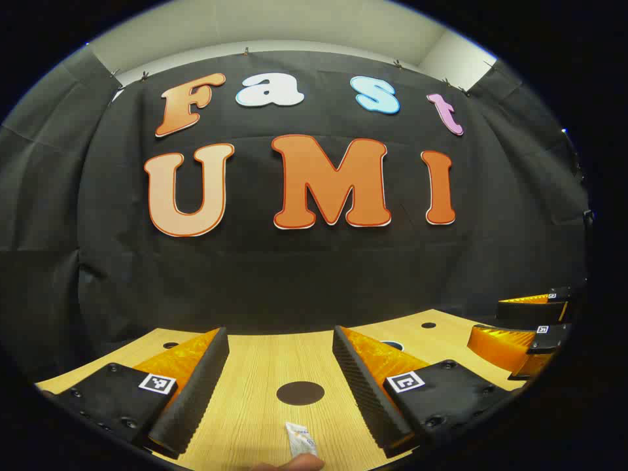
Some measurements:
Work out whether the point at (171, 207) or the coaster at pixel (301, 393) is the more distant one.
point at (171, 207)

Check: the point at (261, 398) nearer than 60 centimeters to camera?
Yes

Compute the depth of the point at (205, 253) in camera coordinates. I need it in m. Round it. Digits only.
0.52

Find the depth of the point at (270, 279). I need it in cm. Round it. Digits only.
56

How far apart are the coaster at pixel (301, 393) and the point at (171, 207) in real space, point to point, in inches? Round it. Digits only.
25

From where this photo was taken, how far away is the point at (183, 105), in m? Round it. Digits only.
0.51

